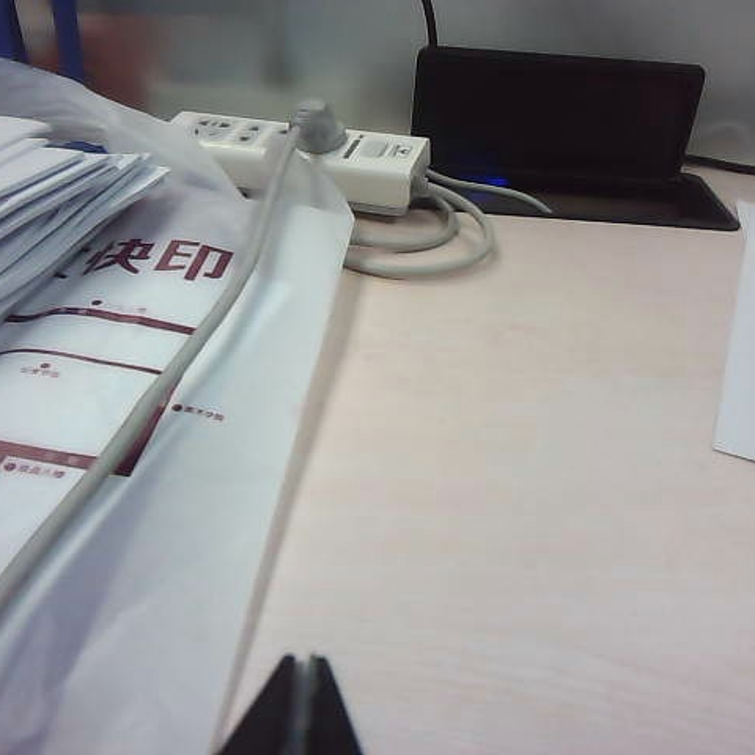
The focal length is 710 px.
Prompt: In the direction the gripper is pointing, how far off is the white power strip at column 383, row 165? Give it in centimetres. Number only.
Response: 42.2

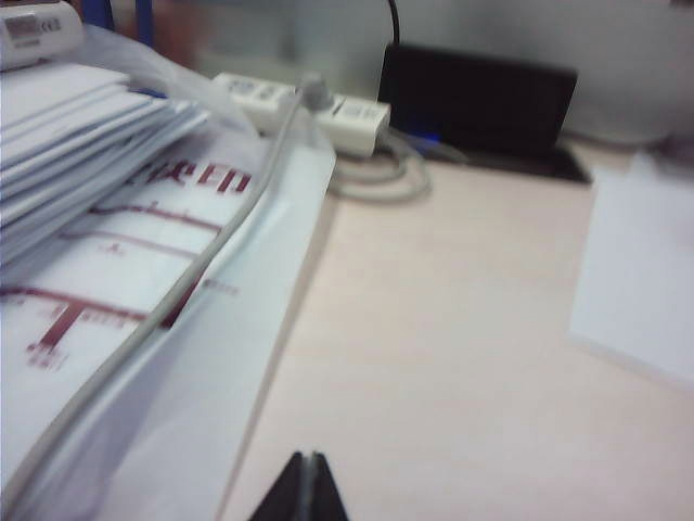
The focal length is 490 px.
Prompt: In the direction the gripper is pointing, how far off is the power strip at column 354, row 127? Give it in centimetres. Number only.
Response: 41.8

